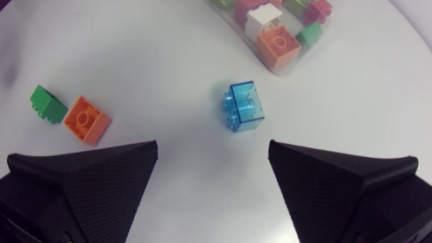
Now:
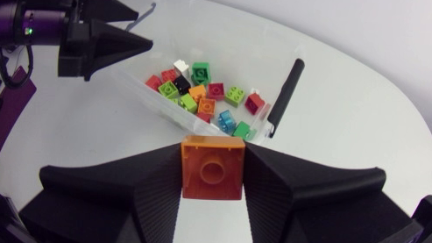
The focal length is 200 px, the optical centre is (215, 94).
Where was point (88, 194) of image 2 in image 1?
on the gripper
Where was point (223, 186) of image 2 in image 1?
moved
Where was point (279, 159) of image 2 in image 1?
on the gripper
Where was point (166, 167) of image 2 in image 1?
on the gripper
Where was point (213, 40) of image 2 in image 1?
out of view
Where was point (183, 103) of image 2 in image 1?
out of view
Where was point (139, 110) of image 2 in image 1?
out of view
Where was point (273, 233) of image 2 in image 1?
on the gripper
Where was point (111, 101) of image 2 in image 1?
out of view
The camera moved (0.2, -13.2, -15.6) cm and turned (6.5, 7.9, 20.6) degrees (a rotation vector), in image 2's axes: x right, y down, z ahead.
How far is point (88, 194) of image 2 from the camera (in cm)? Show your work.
Same point in image 1: it moves with the camera, so can't triangulate
Depth by eye ≈ 3.8 cm
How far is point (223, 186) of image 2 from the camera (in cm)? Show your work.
Same point in image 1: it moved, so can't triangulate
Depth by eye ≈ 9.1 cm
